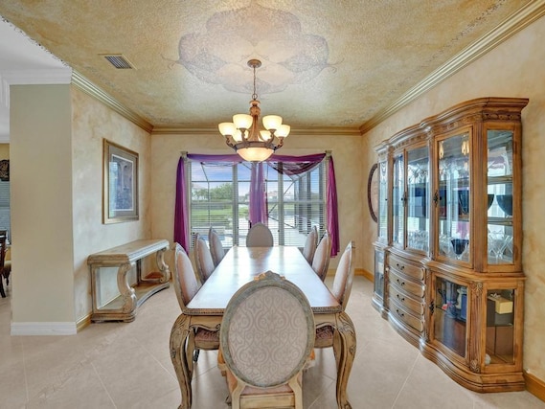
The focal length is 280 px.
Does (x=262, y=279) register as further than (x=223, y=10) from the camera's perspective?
No

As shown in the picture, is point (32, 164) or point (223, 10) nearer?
point (223, 10)

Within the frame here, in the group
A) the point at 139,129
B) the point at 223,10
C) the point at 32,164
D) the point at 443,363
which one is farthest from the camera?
the point at 139,129

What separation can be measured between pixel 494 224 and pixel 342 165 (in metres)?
3.12

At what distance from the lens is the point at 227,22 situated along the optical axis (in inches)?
80.6

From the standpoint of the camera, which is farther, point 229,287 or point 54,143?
point 54,143

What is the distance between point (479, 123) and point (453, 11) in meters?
0.80

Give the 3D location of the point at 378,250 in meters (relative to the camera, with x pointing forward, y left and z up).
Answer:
(3.47, -1.31, -0.57)

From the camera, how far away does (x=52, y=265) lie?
9.34 feet

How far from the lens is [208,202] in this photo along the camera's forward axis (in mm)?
5126

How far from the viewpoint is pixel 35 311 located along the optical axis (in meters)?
2.84

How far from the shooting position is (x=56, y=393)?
6.49 ft

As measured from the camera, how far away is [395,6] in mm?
1891

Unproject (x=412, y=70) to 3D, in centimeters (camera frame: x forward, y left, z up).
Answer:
(286, -142, 137)

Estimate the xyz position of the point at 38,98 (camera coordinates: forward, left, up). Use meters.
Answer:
(2.81, 2.40, 1.09)

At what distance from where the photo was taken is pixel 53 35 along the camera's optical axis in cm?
219

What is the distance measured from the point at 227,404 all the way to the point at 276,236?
11.3 feet

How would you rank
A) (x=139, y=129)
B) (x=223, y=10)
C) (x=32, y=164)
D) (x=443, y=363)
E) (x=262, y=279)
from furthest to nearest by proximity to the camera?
(x=139, y=129)
(x=32, y=164)
(x=443, y=363)
(x=223, y=10)
(x=262, y=279)

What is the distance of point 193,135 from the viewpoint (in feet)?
16.1

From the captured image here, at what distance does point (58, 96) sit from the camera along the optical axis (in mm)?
2823

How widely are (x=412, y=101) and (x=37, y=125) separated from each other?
4221 millimetres

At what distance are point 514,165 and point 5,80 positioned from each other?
464 cm

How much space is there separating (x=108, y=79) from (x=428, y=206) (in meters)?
3.52
